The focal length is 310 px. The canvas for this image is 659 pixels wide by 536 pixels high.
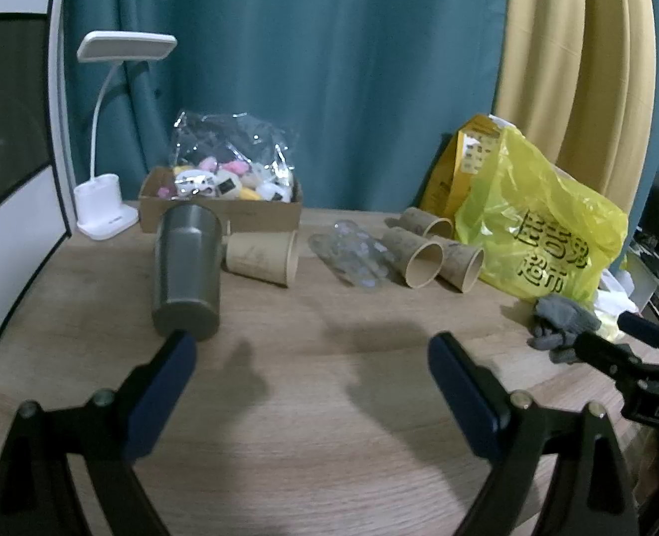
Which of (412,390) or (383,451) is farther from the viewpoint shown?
(412,390)

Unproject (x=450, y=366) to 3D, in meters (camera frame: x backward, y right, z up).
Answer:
(-0.097, 0.042, -0.034)

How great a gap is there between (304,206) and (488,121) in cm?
39.3

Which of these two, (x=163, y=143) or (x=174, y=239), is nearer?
(x=174, y=239)

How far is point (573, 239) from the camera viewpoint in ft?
1.339

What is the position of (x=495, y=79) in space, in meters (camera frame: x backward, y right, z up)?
(-0.505, 0.372, 0.402)

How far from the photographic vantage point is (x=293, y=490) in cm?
19.7

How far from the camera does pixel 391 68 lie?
0.452m

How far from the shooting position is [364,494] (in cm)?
20.2

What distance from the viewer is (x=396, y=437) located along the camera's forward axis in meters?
0.251

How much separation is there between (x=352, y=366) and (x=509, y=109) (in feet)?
2.109

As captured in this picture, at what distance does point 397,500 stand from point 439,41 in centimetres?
65.4

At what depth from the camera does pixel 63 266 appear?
32.6 centimetres

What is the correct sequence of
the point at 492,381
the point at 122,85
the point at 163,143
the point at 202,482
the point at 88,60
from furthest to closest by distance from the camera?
the point at 163,143 → the point at 122,85 → the point at 88,60 → the point at 202,482 → the point at 492,381

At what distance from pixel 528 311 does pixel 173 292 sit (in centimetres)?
51.5

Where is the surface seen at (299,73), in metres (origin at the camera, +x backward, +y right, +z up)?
(-0.443, -0.046, 0.327)

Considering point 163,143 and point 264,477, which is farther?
point 163,143

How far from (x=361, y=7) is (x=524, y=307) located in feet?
1.899

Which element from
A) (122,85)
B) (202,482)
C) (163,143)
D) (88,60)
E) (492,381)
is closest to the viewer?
(492,381)

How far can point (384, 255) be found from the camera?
424mm

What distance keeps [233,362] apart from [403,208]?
48.9 cm

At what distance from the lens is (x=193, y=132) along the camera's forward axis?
416 mm

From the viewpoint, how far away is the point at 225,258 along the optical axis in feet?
1.266
